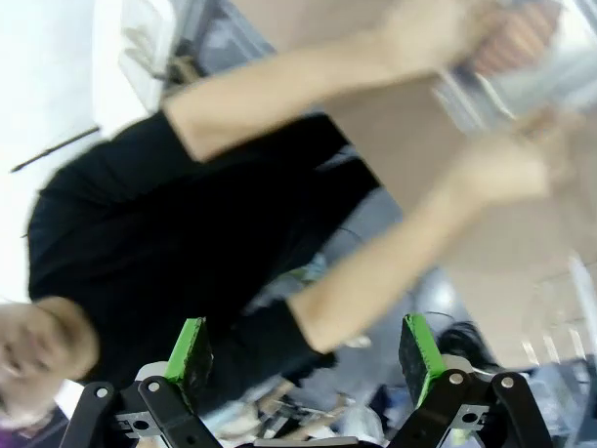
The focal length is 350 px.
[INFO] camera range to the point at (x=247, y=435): 251.1 centimeters
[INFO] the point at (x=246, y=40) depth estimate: 179.0 centimeters
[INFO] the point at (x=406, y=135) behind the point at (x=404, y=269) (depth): 9.9 centimeters
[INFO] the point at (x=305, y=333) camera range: 43.8 centimeters
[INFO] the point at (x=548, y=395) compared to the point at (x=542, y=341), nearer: the point at (x=542, y=341)
